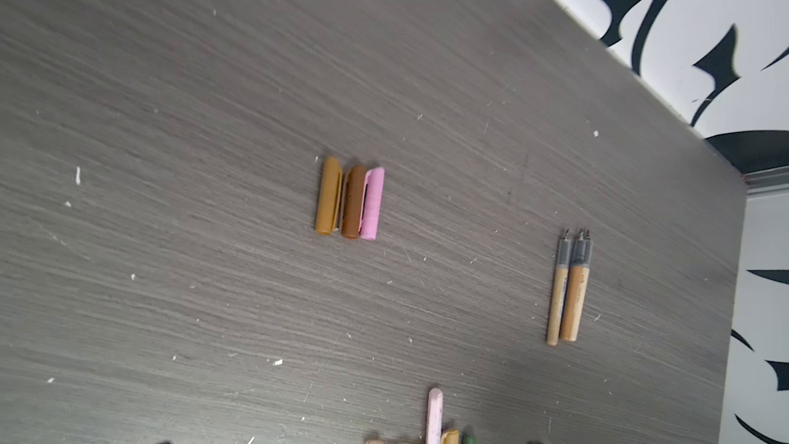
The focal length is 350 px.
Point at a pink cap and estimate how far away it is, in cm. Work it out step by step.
Position in the image: (375, 178)
Opposite edges: (367, 239), (377, 168)
Span in pixels = sqrt((377 - 367)^2 + (239 - 168)^2) = 72 px
True span ≈ 5.8 cm
Distance from the camera = focal length * true span / span in pixels = 350 * 5.8 / 72 = 28.2 cm
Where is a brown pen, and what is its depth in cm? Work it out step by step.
Position in the image: (564, 241)
Opposite edges: (551, 345), (567, 229)
Span in pixels = sqrt((567 - 551)^2 + (345 - 229)^2) = 117 px
True span ≈ 12.7 cm
Distance from the camera = focal length * true span / span in pixels = 350 * 12.7 / 117 = 38.0 cm
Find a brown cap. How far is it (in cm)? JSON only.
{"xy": [452, 436], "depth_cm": 32.5}
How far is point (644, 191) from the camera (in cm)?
48.1
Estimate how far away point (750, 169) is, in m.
0.621
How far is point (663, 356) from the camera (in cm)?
48.5
